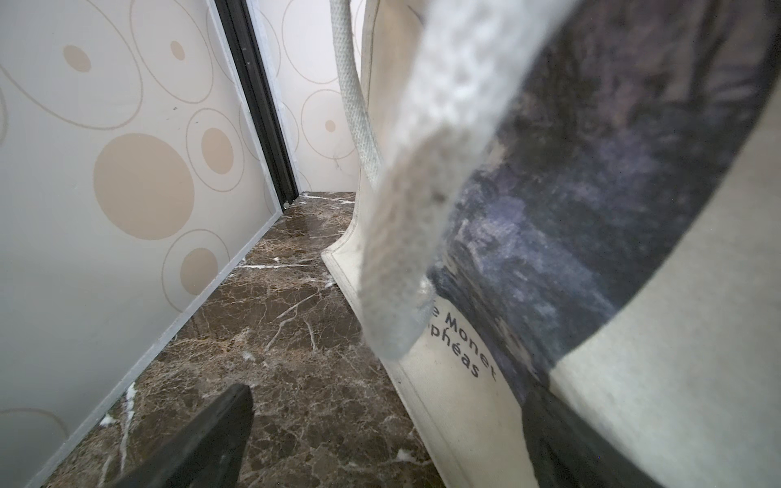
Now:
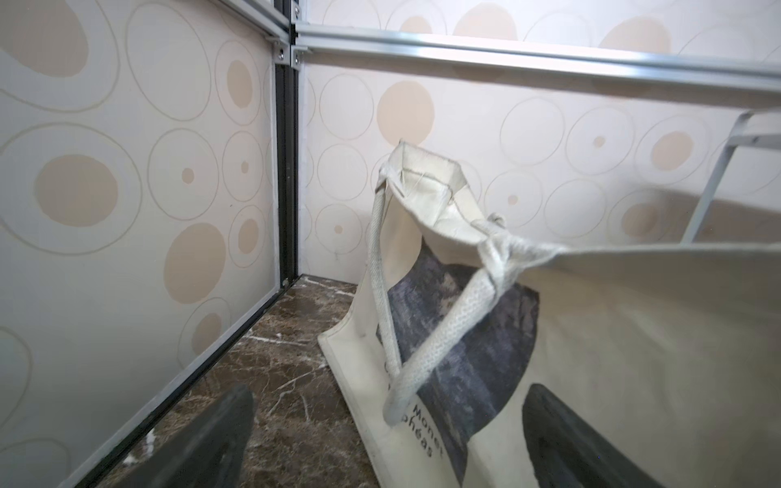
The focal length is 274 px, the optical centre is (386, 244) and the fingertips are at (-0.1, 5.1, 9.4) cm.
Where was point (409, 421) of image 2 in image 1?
[442, 334]
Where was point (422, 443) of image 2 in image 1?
[463, 360]
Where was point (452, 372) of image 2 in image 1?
[504, 252]
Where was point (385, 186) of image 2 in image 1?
out of view
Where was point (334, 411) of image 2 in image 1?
[347, 334]
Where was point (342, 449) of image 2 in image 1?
[359, 377]
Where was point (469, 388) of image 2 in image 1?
[542, 273]
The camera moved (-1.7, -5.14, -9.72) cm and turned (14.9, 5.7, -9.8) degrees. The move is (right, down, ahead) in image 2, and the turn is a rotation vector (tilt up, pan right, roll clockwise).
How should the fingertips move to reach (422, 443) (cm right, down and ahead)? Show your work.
In image 1: (463, 360)
Lens distortion: small, but non-square pixels can throw off triangulation
Depth ≈ 26.8 cm
Right of the camera ≈ 3.5 cm
Down from the camera ≈ 18.2 cm
From the fingertips = (right, down, depth) - fingertips = (3.5, 18.2, 26.8) - (-0.1, 5.1, 9.4) = (3.6, 13.1, 17.4) cm
Is that point where the fingertips would close? no
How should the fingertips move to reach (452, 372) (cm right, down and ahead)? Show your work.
In image 1: (504, 252)
Lens distortion: small, but non-square pixels can throw off triangulation
Depth ≈ 20.8 cm
Right of the camera ≈ 5.0 cm
Down from the camera ≈ 9.1 cm
From the fingertips = (right, down, depth) - fingertips = (5.0, 9.1, 20.8) - (-0.1, 5.1, 9.4) = (5.1, 4.0, 11.4) cm
Is that point where the fingertips would close? no
